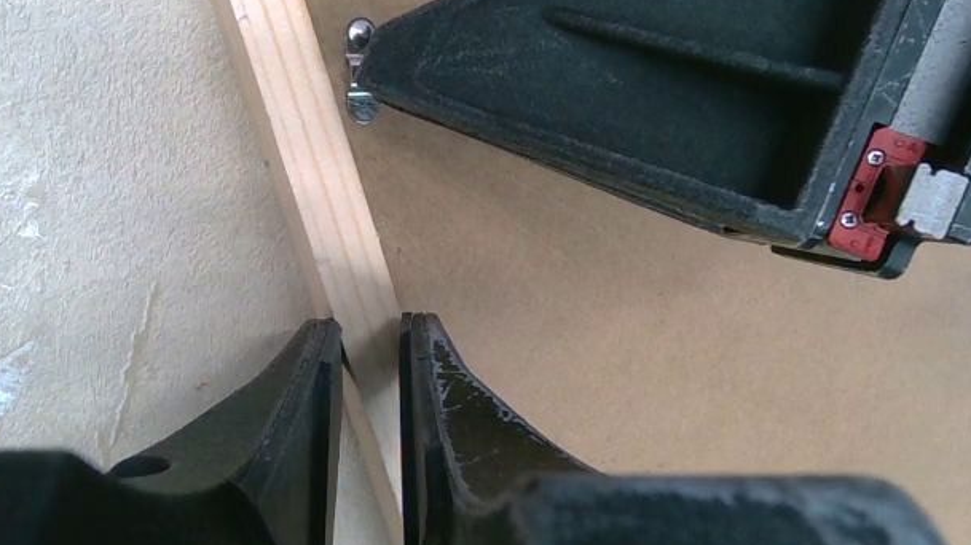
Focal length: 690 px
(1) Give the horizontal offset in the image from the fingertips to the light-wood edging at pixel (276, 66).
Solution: 1.9 centimetres to the left.
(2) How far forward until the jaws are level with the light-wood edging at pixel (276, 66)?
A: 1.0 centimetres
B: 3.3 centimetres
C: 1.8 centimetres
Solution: B
